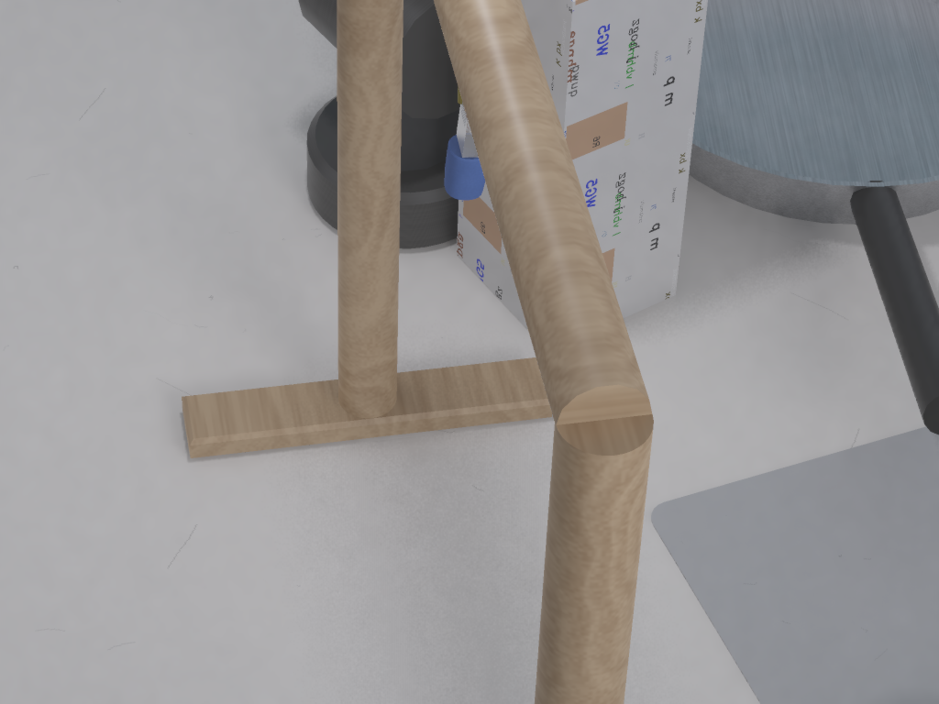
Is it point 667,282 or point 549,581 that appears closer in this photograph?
point 549,581

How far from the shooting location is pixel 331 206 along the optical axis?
4.429ft

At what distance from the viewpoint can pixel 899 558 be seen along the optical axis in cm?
122.5

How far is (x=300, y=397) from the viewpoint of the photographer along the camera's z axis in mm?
1267

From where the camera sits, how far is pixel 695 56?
123.5 centimetres

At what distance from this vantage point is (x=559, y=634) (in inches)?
31.26

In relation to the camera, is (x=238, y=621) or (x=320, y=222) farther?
(x=320, y=222)

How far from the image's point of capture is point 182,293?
1329 millimetres

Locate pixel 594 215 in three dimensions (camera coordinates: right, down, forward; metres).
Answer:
(0.055, -0.059, 1.264)

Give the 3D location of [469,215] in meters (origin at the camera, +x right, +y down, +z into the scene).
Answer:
(0.000, -0.062, 1.325)

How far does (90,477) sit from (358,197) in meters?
0.182

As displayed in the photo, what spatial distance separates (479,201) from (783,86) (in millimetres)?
211

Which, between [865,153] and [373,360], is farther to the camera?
[865,153]

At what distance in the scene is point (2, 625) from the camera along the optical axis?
1185 mm

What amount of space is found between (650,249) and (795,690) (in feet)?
0.758

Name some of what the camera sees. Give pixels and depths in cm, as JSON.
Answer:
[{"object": "plug", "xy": [463, 163], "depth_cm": 92.3}]

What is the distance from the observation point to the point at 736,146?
1.408 m

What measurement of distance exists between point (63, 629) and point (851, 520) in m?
0.337
